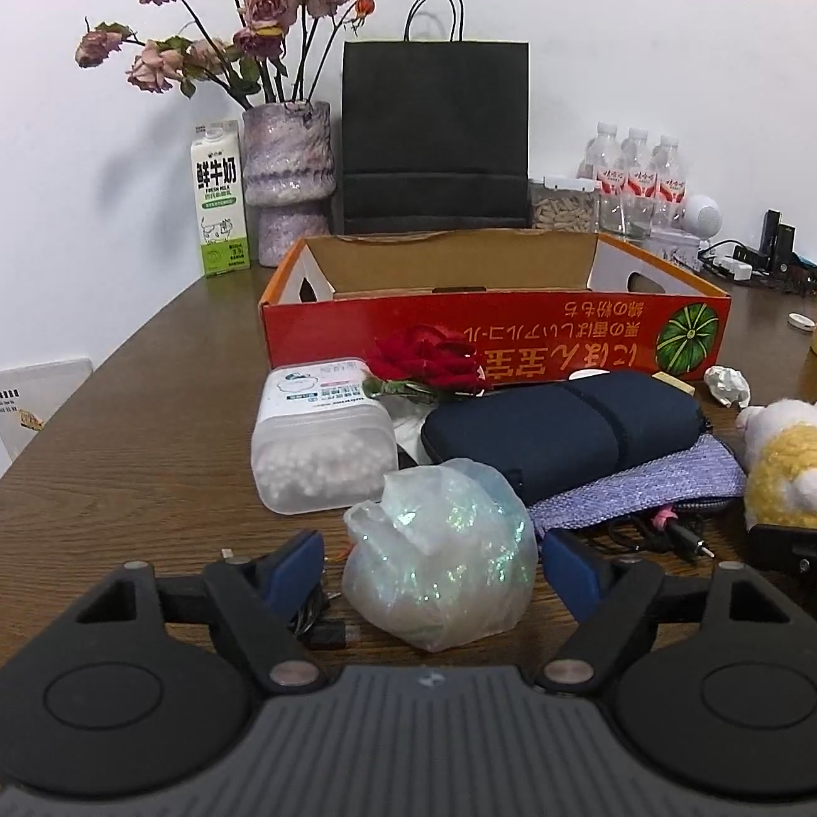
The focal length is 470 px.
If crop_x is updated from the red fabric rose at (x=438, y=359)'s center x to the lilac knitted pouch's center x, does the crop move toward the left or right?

Right.

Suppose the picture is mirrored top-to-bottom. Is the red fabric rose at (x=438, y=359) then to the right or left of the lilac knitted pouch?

Left.

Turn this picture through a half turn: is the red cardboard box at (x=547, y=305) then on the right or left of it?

Left.

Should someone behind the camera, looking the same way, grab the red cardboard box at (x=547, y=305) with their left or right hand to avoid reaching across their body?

Right.

